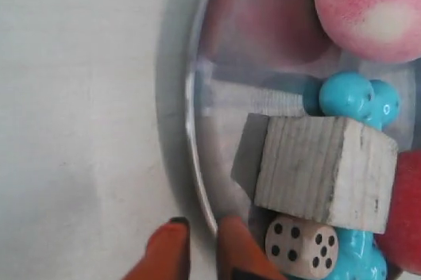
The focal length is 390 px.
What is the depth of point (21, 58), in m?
0.147
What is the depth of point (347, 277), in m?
0.213
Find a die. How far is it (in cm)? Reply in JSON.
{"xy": [302, 246], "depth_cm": 20.0}
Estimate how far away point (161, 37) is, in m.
0.181
